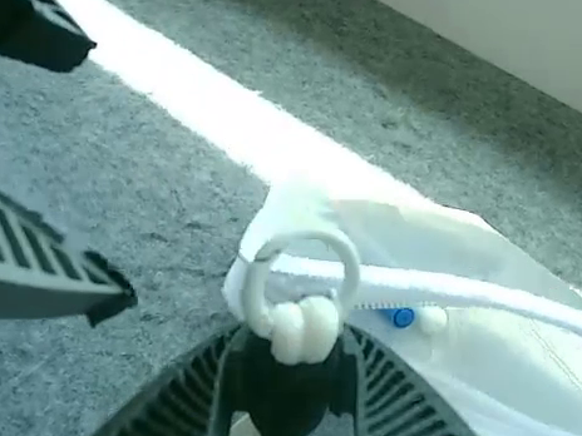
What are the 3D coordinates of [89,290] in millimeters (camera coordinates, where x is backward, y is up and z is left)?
(-97, -12, 34)

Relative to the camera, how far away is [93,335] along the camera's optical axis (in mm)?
261

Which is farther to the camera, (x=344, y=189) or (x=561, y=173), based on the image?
(x=561, y=173)

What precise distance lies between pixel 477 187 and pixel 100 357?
0.251 m

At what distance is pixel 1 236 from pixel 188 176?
0.246m

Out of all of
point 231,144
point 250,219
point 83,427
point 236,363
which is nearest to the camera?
point 236,363

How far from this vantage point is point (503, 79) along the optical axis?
0.455m

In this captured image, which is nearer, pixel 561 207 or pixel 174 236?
pixel 174 236

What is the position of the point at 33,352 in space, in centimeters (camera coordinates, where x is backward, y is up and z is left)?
(-25.1, -5.9, 11.1)

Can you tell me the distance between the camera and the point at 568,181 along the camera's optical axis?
0.391 m

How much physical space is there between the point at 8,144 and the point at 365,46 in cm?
26.5

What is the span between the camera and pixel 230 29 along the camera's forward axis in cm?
42.6

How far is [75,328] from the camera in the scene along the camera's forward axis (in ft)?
0.858

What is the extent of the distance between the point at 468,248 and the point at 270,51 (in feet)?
0.671

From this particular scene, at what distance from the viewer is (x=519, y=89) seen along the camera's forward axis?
451 millimetres

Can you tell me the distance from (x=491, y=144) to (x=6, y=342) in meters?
0.322

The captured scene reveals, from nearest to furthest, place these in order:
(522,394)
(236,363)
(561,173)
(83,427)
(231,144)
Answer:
(236,363) → (83,427) → (522,394) → (231,144) → (561,173)

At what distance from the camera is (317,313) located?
0.099 metres

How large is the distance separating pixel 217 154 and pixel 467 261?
161 millimetres

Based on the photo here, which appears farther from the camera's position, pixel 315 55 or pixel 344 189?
pixel 315 55

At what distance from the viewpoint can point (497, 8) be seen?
0.441m

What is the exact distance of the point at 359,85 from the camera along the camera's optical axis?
1.355 ft

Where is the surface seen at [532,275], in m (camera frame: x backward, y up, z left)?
(-0.330, -0.034, -0.144)
